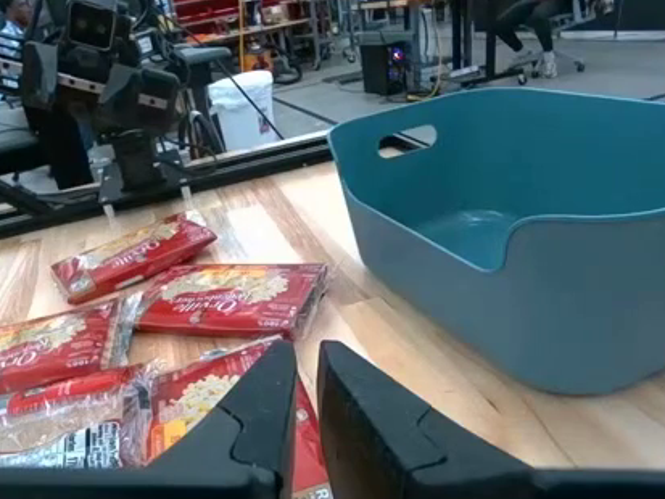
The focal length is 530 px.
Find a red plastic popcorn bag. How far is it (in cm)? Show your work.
Location: (163, 245)
Endpoints: (60, 287), (206, 228)
Size in pixels = sqrt((206 - 60)**2 + (287 - 228)**2) = 157 px
Actual size ~ 16.1 cm
Distance = focal length * actual size / size in pixels = 530 * 16.1 / 157 = 54.4 cm
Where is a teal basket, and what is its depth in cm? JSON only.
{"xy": [564, 229], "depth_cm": 23.3}
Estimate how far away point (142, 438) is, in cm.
29.3
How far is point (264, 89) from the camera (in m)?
3.262
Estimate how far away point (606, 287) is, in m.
0.243
